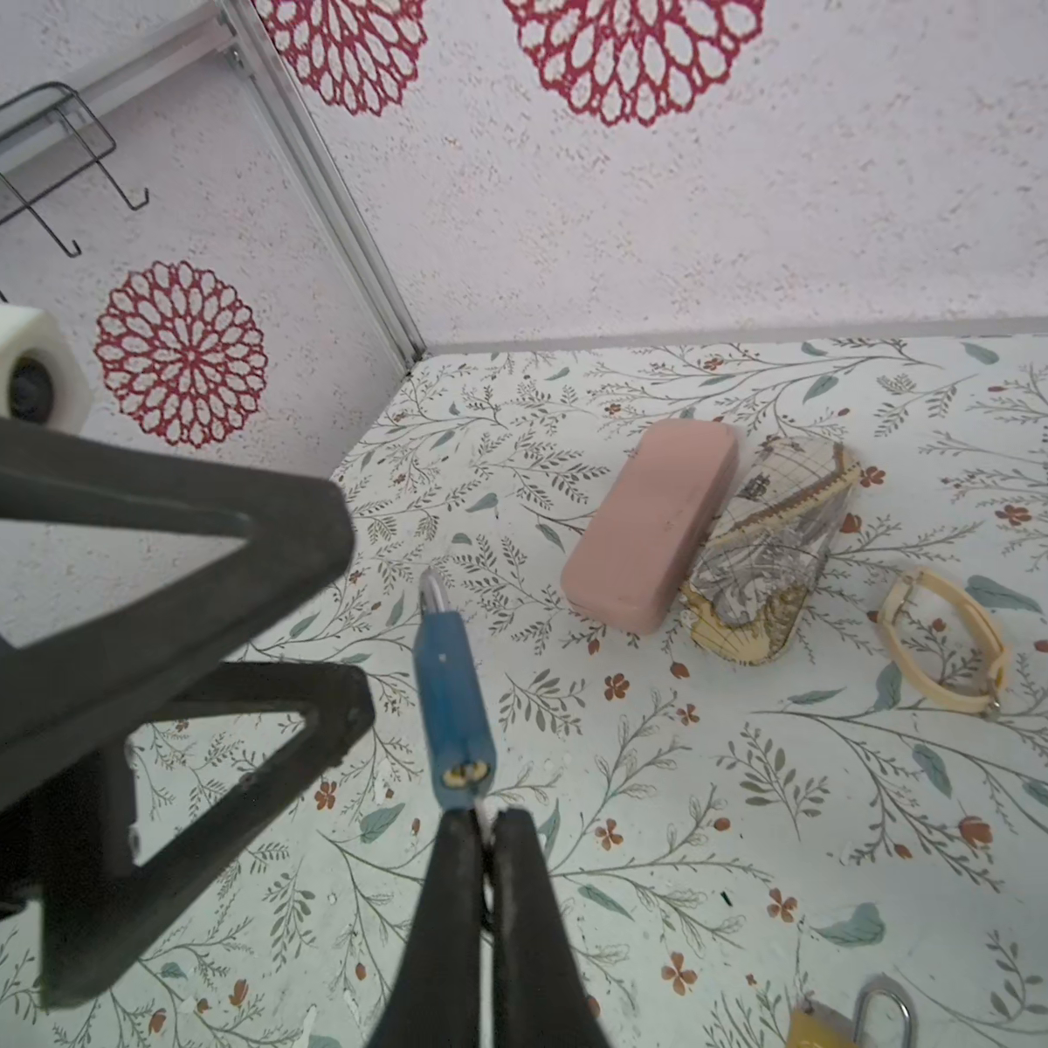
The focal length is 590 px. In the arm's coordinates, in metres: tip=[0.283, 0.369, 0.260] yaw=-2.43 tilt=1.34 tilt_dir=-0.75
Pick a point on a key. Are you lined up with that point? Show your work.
Key: at (490, 860)
Spot straight below the gripper: below the image
Error right in the image ~ 0.005 m
Error up in the image ~ -0.005 m (as if seen from straight overhead; perspective puts the point's pixel above the landing spot)
Image right, in the arm's axes = (cos(yaw), sin(yaw)) = (cos(-2.43), sin(-2.43)) = (-0.757, -0.653)
Image up, in the arm's axes = (-sin(yaw), cos(yaw)) = (0.653, -0.757)
Move = error right * image right + error up * image up = 0.005 * (-0.757, -0.653) + (-0.005) * (0.653, -0.757) = (-0.007, 0.001) m
New position = tip + move = (0.283, 0.369) + (-0.007, 0.001) = (0.276, 0.370) m
Distance to move = sqrt((-0.007)**2 + 0.001**2) = 0.007 m
Lined up (within 0.02 m)? 0.007 < 0.02, so yes
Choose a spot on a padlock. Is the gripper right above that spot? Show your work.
Padlock: at (453, 717)
Spot straight below the gripper: below the image
Error right in the image ~ 0.001 m
Error up in the image ~ 0.014 m
Image right, in the arm's axes = (cos(yaw), sin(yaw)) = (cos(-2.43), sin(-2.43)) = (-0.757, -0.653)
Image up, in the arm's axes = (-sin(yaw), cos(yaw)) = (0.653, -0.757)
Move = error right * image right + error up * image up = 0.001 * (-0.757, -0.653) + 0.014 * (0.653, -0.757) = (0.008, -0.011) m
New position = tip + move = (0.283, 0.369) + (0.008, -0.011) = (0.291, 0.358) m
Distance to move = sqrt(0.008**2 + (-0.011)**2) = 0.014 m
Lined up (within 0.02 m)? 0.014 < 0.02, so yes
